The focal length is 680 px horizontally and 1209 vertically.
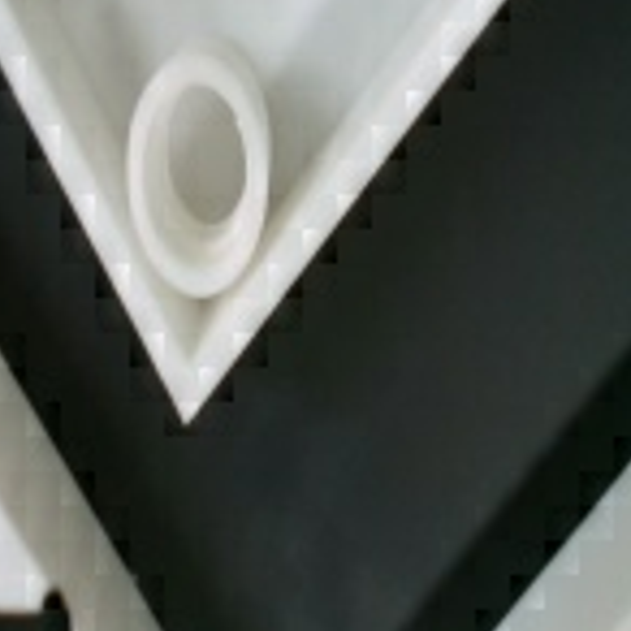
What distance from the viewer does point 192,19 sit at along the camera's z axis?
180 mm

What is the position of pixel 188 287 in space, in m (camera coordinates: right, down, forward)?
(-0.031, -0.004, 0.164)

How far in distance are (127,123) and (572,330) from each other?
0.131 meters

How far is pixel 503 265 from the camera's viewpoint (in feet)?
0.644

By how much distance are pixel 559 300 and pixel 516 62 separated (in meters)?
0.042

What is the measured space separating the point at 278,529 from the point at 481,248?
0.076 metres

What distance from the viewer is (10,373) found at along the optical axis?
7.68 inches

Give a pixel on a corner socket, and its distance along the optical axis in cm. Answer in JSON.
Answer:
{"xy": [200, 170], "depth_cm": 18.6}

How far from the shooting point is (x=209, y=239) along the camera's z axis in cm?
17.7

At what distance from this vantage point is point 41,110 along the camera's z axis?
0.157m

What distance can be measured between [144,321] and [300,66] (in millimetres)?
57

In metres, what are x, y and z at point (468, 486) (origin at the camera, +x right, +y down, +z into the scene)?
(0.046, 0.029, 0.208)

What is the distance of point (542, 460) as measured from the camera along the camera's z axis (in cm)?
20.7

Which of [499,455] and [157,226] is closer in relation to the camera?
[157,226]

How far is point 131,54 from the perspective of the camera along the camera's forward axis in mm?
180

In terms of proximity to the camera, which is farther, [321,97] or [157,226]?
[321,97]

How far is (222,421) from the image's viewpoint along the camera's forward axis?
201mm

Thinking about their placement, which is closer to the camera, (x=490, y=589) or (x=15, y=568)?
(x=15, y=568)
